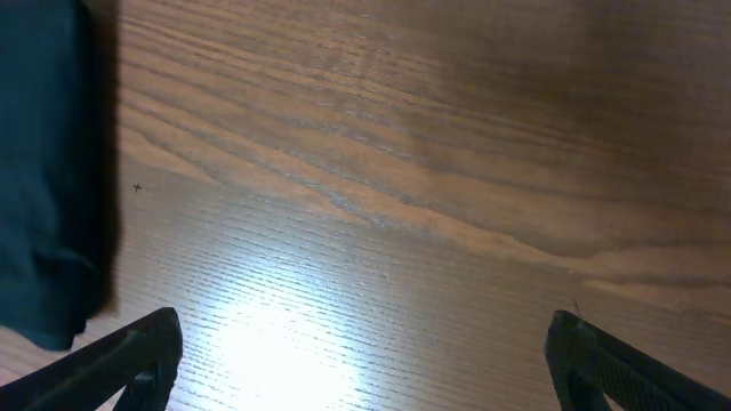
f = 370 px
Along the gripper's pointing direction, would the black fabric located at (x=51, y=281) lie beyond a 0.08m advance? yes
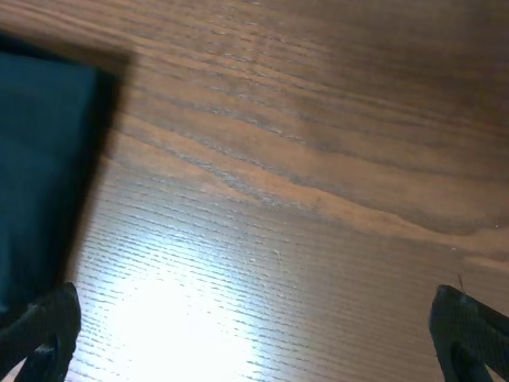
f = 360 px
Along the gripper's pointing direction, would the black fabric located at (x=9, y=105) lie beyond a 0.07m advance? yes
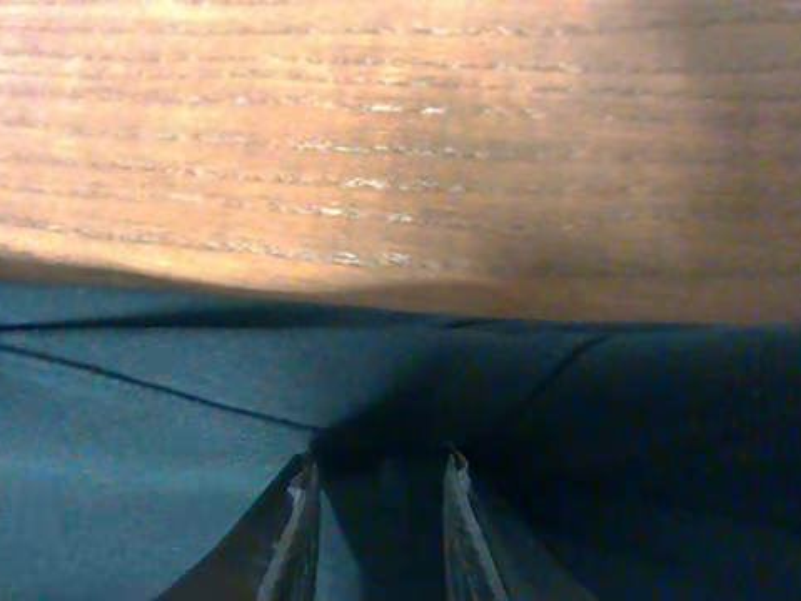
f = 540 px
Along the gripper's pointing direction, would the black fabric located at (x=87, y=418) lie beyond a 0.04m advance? no
